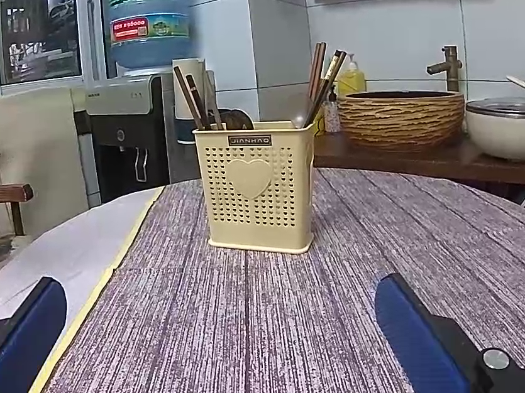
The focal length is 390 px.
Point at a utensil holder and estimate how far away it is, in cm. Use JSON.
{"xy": [254, 174], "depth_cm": 45.6}
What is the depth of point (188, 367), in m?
0.28
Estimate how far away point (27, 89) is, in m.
1.10
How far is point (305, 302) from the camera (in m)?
0.35
